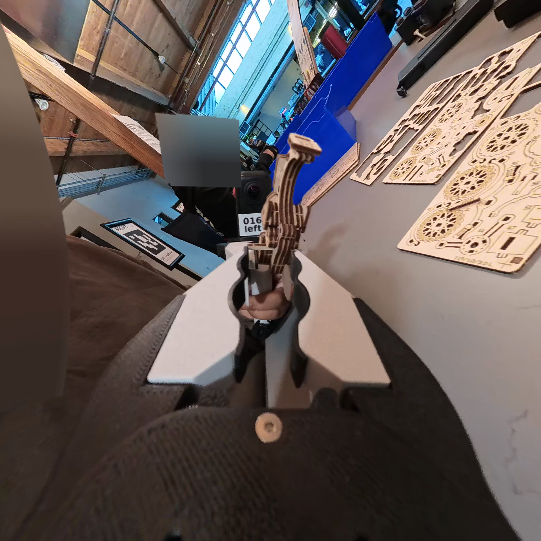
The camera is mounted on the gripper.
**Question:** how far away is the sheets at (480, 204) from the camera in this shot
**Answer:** 16.5 cm

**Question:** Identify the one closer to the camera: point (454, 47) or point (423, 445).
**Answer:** Point (423, 445)

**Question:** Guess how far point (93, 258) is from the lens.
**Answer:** 31.0 cm

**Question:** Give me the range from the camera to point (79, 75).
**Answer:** 299.3 cm

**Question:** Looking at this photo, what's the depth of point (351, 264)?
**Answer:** 25.9 cm

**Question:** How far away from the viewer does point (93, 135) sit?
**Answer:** 408.3 cm

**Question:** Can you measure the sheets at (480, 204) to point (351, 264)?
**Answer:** 11.9 cm

